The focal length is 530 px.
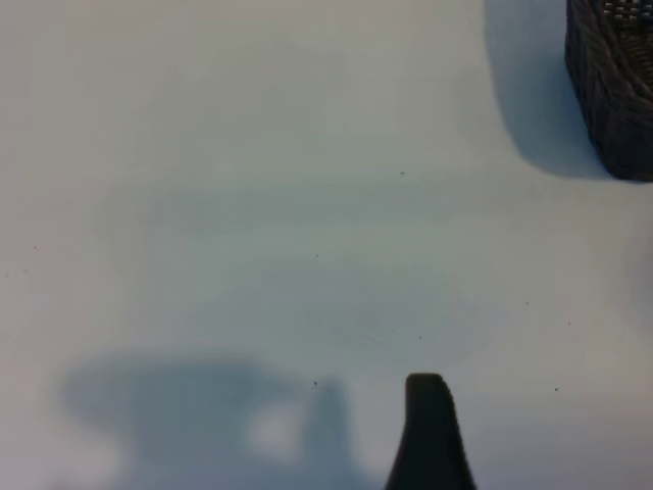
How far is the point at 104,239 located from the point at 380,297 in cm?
17.9

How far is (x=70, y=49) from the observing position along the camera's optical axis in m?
0.404

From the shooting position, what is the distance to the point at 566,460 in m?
0.285

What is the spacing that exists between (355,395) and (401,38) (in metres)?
0.274

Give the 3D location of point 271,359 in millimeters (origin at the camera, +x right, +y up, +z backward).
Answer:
(-35, -75, -307)

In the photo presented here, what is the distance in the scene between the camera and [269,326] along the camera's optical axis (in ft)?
1.028

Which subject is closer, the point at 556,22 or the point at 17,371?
the point at 17,371

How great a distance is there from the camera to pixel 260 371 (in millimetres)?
305

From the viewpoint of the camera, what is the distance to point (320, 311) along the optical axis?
317 mm

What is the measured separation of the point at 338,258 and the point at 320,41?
185mm

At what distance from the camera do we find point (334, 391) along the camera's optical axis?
30.2 cm

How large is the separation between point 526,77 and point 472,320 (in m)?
0.200

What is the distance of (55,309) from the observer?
0.321 meters

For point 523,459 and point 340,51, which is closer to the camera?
point 523,459

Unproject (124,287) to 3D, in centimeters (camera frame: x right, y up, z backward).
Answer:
(-12.8, -3.4, -32.5)

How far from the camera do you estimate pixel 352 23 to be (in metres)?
0.422

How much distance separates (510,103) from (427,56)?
0.073 metres

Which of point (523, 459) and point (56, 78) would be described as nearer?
point (523, 459)

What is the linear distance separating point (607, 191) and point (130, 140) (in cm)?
32.6

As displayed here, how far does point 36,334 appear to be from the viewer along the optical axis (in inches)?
12.40

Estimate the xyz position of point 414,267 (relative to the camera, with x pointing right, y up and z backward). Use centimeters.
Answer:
(5.1, -2.3, -32.9)
